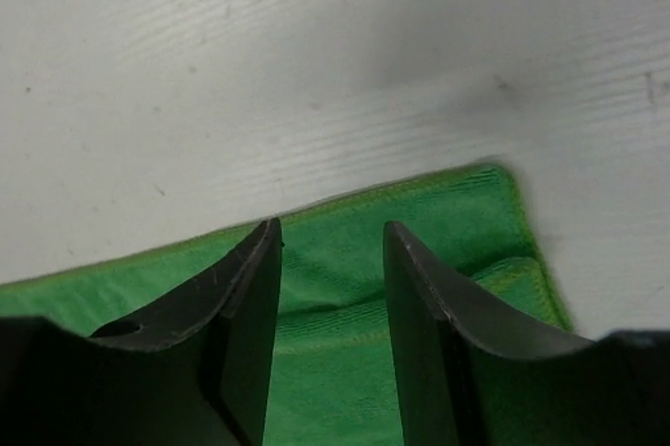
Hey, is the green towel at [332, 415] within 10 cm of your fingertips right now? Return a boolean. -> false
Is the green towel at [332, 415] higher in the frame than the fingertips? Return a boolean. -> false
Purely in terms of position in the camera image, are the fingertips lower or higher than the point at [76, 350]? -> higher
